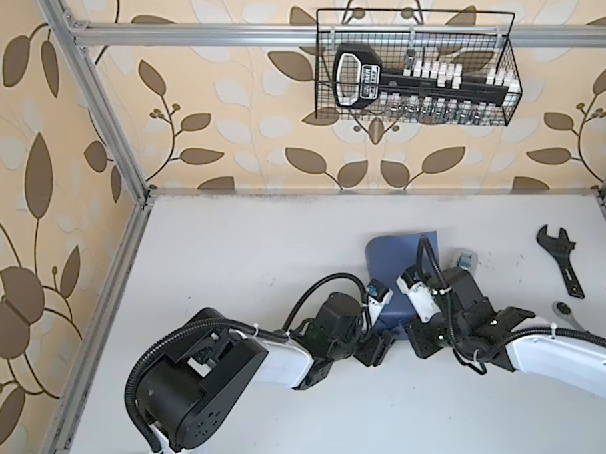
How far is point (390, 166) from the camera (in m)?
1.205
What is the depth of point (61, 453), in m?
0.862
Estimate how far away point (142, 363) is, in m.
0.474
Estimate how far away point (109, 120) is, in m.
1.081
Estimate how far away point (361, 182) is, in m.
1.248
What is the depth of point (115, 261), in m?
1.164
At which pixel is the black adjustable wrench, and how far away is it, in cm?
(561, 246), 110.7 cm
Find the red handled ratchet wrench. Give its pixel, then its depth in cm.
(559, 307), 100.3 cm
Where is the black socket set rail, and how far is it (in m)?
(361, 78), 0.851 m
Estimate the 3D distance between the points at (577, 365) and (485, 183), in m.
0.757
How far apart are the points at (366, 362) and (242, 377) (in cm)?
39.2
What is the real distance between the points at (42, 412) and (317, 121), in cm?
76.7
